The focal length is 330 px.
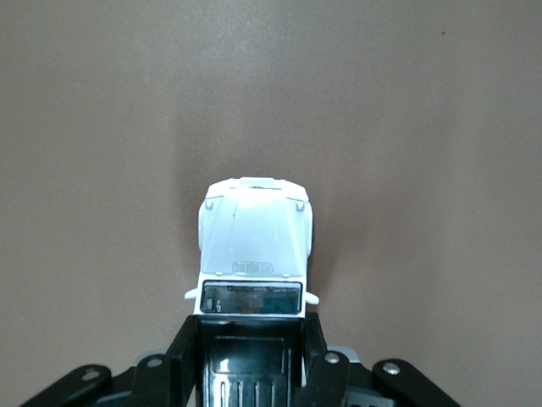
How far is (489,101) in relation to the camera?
16.0 centimetres

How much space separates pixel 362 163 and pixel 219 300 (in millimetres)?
95

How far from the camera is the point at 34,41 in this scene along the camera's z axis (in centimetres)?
15.8

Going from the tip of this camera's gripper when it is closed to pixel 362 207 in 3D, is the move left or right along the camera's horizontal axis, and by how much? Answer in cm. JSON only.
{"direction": "right", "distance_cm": 5.6}

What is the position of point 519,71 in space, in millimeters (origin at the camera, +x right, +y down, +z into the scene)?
(120, -66, 159)

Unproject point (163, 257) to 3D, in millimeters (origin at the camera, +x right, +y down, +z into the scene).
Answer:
(-58, 26, 172)

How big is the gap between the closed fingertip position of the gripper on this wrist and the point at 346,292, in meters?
0.05

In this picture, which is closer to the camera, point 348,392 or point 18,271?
point 348,392

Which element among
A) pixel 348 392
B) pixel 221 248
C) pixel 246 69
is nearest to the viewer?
pixel 348 392

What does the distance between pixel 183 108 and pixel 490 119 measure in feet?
0.50

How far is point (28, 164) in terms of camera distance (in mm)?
166

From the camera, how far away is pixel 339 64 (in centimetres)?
15.8

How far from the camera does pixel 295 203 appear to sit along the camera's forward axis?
0.455 ft

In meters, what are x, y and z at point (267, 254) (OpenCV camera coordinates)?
(-0.003, 0.020, 0.138)

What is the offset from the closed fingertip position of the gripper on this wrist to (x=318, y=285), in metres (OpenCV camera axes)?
(0.034, -0.021, 0.010)

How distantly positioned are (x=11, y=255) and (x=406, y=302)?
21.2 centimetres

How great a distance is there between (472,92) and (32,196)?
228mm

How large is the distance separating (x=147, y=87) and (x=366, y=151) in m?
0.11

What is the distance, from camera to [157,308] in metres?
0.18

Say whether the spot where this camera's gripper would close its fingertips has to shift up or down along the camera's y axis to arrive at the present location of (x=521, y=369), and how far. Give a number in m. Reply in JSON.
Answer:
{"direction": "down", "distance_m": 0.027}

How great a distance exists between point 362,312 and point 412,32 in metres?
0.14

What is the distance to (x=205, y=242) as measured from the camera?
13.8 centimetres

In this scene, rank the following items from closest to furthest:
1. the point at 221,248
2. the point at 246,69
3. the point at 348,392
the point at 348,392
the point at 221,248
the point at 246,69

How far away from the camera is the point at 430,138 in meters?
0.16

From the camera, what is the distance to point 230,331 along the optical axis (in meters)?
0.13
